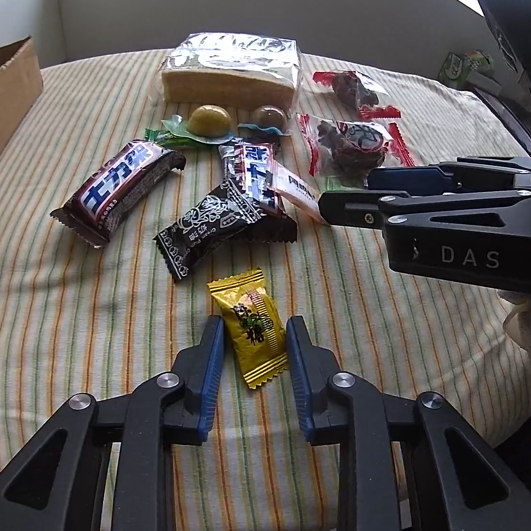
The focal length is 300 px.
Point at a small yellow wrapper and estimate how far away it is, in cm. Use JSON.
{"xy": [251, 320], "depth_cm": 11.6}
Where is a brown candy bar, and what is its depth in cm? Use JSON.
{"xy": [94, 212], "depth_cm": 12.5}
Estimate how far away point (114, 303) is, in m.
0.120
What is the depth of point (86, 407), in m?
0.060
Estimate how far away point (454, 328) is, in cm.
13.5
